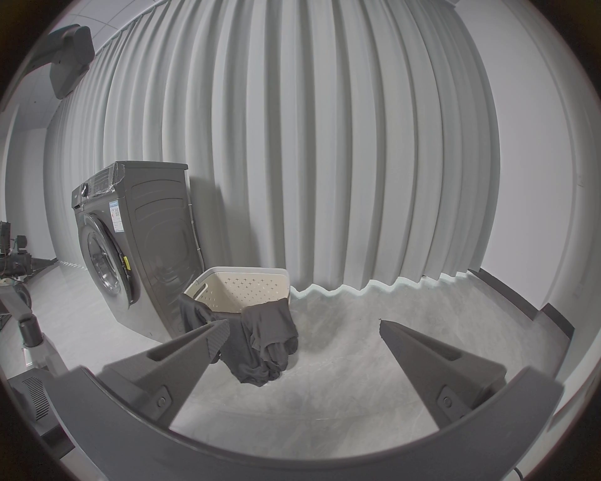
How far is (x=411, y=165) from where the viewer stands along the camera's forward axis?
0.764 m

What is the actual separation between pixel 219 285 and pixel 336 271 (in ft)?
2.210

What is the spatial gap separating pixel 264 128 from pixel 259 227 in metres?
0.546

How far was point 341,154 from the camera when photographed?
2.548ft

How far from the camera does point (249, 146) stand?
0.816 m

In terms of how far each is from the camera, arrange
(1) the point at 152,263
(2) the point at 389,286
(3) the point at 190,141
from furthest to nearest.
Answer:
(2) the point at 389,286 > (3) the point at 190,141 > (1) the point at 152,263

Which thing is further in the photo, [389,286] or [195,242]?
[389,286]

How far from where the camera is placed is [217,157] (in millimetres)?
807

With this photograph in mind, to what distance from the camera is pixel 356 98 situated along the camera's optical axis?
2.277 feet

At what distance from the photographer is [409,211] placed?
2.818 ft

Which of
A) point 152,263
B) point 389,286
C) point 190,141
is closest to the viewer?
point 152,263

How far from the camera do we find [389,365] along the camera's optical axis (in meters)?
0.527

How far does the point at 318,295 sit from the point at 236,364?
660 millimetres

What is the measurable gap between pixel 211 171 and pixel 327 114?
735mm

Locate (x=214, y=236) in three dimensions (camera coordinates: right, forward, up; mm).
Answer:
(-551, 961, 27)

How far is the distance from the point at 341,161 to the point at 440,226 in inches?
32.59

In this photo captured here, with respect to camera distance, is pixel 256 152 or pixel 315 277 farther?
pixel 315 277

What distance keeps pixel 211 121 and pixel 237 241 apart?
2.501ft

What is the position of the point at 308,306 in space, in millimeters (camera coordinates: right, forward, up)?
(46, 939, -395)

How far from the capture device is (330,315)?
855 millimetres

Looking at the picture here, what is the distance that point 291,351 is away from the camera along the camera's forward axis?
1.488 feet

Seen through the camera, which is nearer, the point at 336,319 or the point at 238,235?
the point at 336,319

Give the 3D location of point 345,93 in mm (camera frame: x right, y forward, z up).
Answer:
(241, 675, 795)
